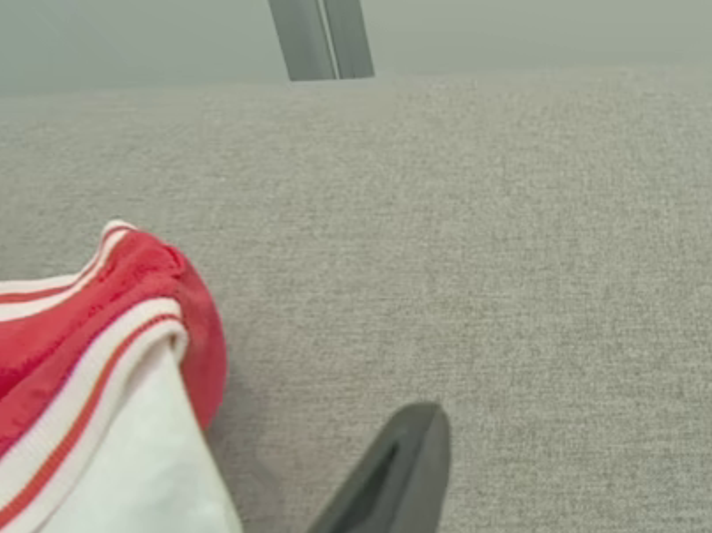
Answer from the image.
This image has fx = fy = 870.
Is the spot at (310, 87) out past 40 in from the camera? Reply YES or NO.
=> NO
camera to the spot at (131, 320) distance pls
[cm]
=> 18.5
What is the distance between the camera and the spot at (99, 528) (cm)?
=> 17.1
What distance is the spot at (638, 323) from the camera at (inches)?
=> 9.6
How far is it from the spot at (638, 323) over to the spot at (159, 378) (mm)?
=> 134
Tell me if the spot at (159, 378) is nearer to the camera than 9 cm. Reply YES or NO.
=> NO
